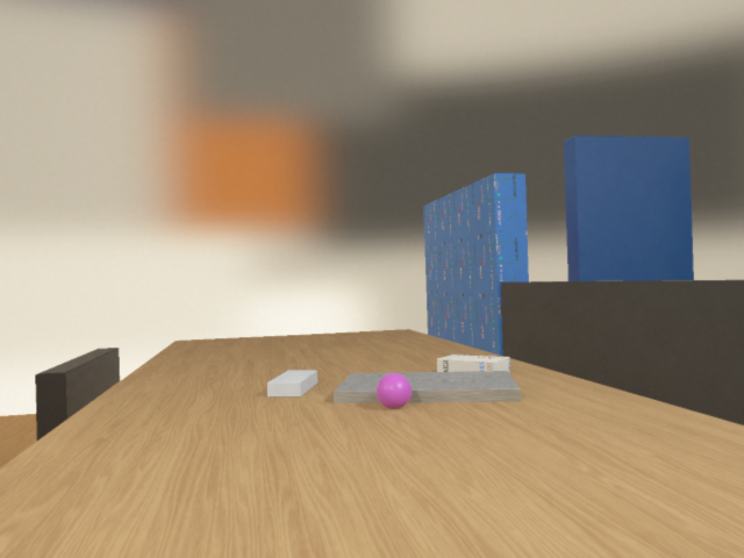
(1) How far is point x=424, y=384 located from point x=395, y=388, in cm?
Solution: 10
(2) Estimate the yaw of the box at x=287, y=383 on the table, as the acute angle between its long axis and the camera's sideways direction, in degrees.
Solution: 83
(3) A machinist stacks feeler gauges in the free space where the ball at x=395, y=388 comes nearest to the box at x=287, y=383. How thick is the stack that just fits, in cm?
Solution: 13
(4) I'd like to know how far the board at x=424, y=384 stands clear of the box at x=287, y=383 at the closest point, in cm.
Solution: 5
